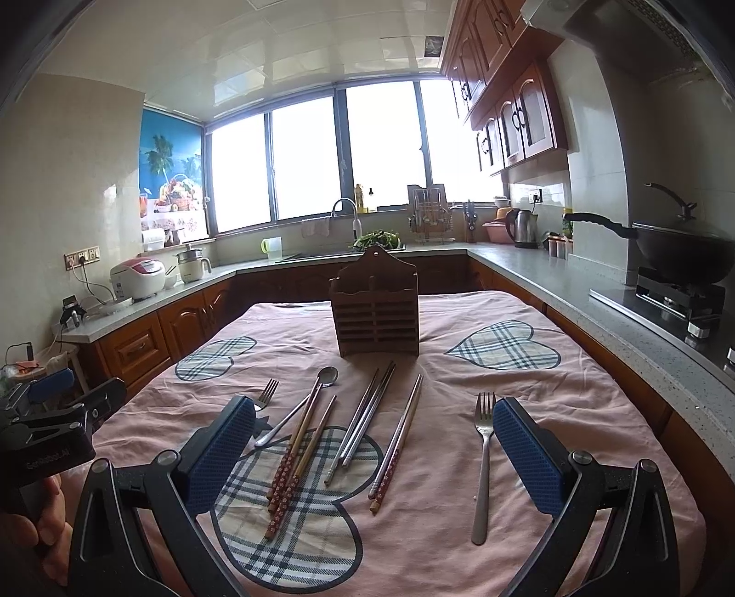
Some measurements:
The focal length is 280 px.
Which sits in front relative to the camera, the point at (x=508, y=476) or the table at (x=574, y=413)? the point at (x=508, y=476)
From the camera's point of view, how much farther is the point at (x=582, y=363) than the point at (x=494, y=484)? 0.141 metres
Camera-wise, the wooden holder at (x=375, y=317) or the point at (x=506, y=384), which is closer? the point at (x=506, y=384)
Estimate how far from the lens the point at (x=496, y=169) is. 1.457 metres
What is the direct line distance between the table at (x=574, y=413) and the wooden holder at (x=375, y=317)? 0.334 metres
